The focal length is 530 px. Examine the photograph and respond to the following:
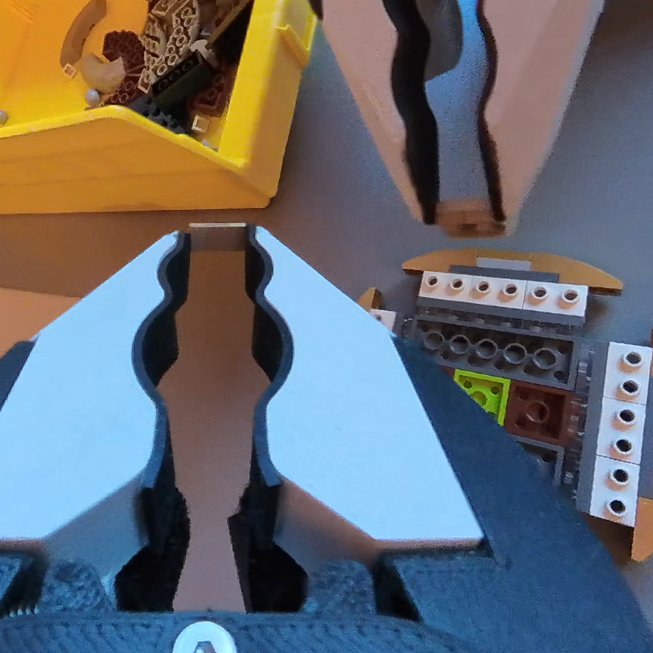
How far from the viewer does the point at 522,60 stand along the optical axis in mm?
125

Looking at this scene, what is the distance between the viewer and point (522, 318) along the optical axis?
0.604 feet

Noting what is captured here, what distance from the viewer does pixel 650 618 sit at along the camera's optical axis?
0.167 metres

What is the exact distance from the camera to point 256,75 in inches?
7.81

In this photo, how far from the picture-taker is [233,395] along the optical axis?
0.228 metres

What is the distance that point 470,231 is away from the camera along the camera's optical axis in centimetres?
15.5

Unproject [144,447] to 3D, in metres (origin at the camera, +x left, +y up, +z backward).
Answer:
(0.026, -0.017, -0.073)

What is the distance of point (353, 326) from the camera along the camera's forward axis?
101mm

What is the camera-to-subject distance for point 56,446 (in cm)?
7.1

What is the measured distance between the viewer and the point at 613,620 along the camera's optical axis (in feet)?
0.217

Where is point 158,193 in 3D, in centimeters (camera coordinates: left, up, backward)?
(7.8, 6.2, -23.1)

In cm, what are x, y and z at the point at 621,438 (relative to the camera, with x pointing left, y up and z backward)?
(-7.6, -2.9, -16.7)
